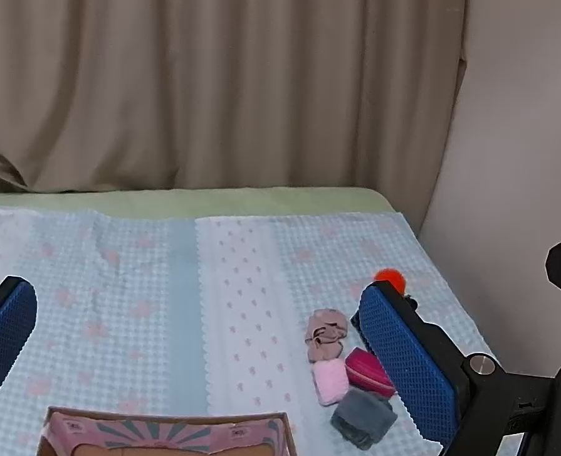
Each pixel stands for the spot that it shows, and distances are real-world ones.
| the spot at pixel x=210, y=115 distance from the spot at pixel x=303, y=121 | 26.2 cm |
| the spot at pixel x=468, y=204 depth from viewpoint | 107.1 cm |
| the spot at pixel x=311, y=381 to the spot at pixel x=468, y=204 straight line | 73.1 cm |
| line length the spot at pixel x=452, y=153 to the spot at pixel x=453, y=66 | 27.2 cm |
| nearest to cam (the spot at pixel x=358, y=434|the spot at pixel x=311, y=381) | the spot at pixel x=358, y=434 |
